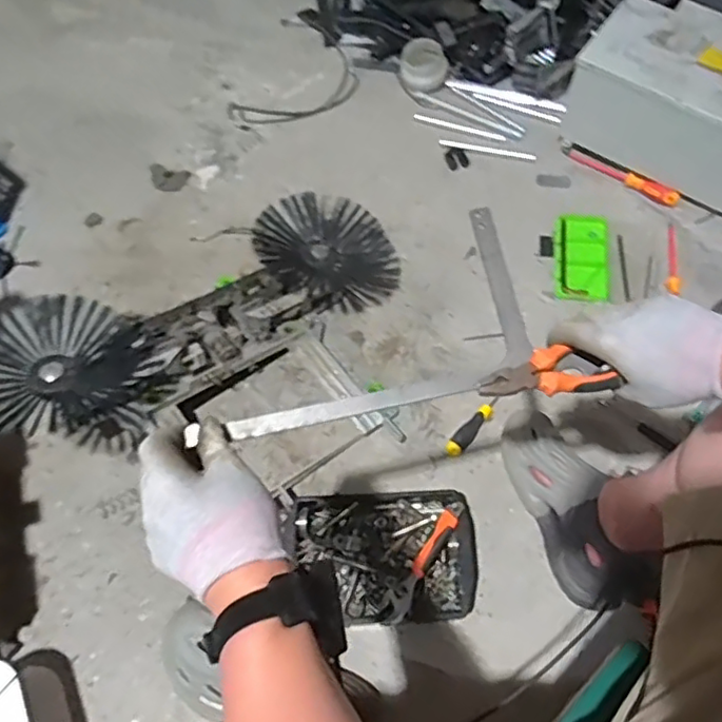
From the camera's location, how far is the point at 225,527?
0.45 metres

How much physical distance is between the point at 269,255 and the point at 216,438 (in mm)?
609

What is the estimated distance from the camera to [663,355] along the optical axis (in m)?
0.48

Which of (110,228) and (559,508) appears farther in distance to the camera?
(110,228)

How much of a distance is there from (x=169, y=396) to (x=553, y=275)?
27.85 inches

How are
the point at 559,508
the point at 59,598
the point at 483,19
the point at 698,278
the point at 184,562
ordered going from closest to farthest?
the point at 184,562
the point at 559,508
the point at 59,598
the point at 698,278
the point at 483,19

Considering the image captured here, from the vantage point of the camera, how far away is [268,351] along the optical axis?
3.566 ft

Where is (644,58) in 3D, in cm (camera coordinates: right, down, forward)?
(53.3, -56.7, 113.6)

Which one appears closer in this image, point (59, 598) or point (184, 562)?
point (184, 562)

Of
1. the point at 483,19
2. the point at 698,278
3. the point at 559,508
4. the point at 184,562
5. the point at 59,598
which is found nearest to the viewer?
the point at 184,562

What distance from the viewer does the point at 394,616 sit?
2.817 feet

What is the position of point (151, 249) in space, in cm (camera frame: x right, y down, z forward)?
(-38.5, -20.9, 125.2)

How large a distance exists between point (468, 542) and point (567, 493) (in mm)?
156

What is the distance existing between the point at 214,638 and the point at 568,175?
113.8cm

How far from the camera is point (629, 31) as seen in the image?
3.823 ft

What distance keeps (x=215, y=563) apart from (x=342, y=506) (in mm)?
508

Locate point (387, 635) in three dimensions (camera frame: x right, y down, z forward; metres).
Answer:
(0.040, 0.381, 0.881)

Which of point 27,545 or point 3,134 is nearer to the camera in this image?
point 27,545

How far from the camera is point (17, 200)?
52.58 inches

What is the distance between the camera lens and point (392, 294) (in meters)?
1.17

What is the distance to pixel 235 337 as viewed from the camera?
1.06 metres

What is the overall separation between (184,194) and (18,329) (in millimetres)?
463

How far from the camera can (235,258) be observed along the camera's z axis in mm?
1217
